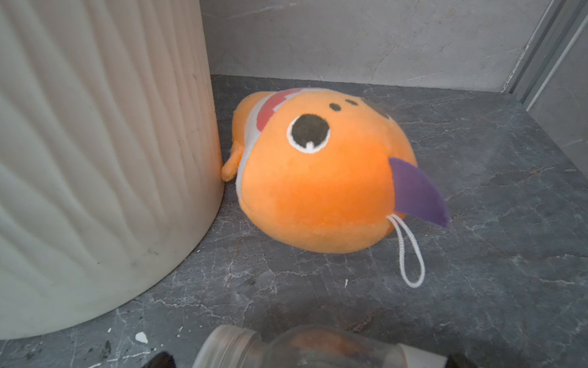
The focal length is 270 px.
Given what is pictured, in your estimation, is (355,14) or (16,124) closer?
(16,124)

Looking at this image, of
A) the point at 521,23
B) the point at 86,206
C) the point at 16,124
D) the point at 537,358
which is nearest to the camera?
the point at 16,124

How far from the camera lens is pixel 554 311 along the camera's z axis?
17.2 centimetres

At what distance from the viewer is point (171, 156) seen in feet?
0.52

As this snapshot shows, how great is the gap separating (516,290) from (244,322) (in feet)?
0.64

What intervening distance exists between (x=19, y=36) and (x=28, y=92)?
0.02 meters

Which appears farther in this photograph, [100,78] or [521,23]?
[521,23]

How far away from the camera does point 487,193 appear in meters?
0.25

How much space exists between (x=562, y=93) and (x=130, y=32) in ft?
1.64

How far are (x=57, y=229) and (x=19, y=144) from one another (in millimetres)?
41

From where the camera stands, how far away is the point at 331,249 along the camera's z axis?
0.535 ft

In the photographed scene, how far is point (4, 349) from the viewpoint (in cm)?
16.5

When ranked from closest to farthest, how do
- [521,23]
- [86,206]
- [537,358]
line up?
[86,206] < [537,358] < [521,23]

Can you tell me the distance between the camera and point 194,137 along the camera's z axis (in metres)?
0.17

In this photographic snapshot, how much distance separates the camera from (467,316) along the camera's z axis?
0.562 ft

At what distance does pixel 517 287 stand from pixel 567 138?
290 millimetres

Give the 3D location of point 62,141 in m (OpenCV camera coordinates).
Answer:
(-0.087, -0.014, 0.112)

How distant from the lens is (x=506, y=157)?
0.29 meters

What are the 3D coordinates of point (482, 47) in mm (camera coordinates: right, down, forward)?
(273, -182, 394)

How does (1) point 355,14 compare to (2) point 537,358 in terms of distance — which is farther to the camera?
(1) point 355,14

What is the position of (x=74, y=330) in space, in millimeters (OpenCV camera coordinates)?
(-134, 85, 171)

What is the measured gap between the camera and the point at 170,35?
5.41 inches

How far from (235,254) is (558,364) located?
8.72 inches
